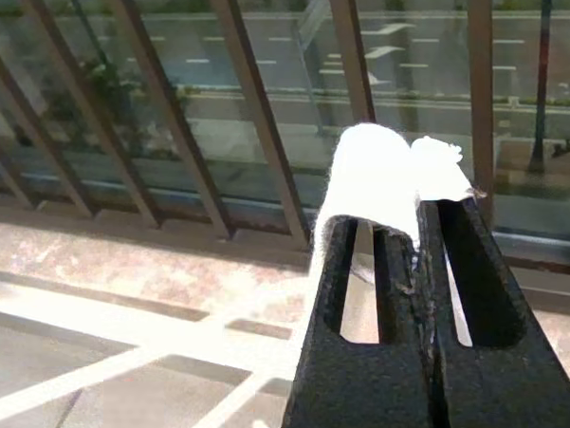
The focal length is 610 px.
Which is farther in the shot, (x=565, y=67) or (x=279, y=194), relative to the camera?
(x=279, y=194)

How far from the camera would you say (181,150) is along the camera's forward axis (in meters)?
0.816

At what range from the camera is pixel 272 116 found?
0.725 meters

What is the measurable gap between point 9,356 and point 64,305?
0.216 meters

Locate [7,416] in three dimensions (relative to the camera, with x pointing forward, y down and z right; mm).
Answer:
(1240, 376, -516)

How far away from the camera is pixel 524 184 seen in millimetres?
680

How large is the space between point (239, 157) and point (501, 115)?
351 mm

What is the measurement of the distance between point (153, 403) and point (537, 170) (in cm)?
82.6

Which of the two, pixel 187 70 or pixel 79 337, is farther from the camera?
pixel 79 337

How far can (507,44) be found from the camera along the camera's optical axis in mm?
545

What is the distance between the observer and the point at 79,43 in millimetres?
760

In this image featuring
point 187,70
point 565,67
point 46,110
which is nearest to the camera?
point 565,67

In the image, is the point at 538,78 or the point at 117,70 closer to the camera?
the point at 538,78

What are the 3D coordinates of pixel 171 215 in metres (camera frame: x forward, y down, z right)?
(0.992, 0.001, -0.175)

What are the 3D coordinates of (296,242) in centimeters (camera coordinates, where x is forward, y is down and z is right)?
(87.8, 3.9, 1.8)

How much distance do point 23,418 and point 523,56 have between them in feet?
3.641

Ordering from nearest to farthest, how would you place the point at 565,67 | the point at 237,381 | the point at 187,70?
the point at 565,67, the point at 187,70, the point at 237,381

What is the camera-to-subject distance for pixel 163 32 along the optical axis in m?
0.694

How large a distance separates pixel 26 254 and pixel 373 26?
2.566 ft

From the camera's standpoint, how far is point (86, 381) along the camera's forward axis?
1.240 metres

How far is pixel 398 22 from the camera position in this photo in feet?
1.862

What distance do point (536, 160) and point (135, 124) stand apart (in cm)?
51.9

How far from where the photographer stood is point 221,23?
2.070 ft
